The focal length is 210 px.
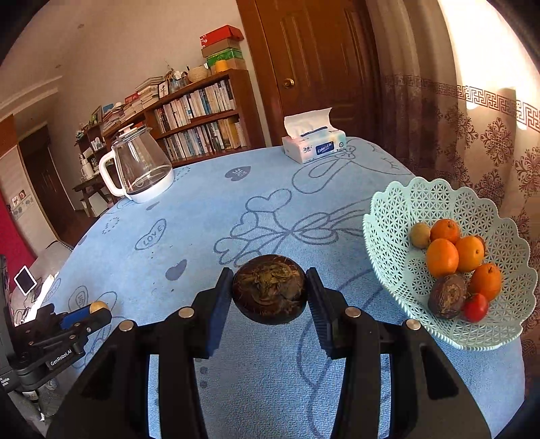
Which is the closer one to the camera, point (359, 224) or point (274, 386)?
point (274, 386)

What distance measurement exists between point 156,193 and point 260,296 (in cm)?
49.3

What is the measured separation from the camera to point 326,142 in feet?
1.40

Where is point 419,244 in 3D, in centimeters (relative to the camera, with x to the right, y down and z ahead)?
(16.8, 2.5, 18.4)

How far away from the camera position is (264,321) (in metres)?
0.10

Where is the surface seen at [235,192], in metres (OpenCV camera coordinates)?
(-0.061, -0.054, 0.389)

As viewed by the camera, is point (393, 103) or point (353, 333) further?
point (393, 103)

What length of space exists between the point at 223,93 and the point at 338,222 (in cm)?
124.1

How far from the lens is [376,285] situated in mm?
177

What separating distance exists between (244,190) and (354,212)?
209 millimetres

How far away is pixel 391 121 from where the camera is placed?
2.691 feet

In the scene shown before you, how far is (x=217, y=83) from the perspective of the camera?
3.556 ft

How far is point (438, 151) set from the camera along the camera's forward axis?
0.65 m

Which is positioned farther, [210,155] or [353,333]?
[210,155]

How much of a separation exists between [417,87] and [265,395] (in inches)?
40.67

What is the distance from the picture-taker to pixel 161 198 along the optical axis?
45.5cm

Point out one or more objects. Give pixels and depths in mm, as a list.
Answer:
- dark brown fruit (270, 293): 101 mm

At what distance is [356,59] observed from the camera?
89.6cm
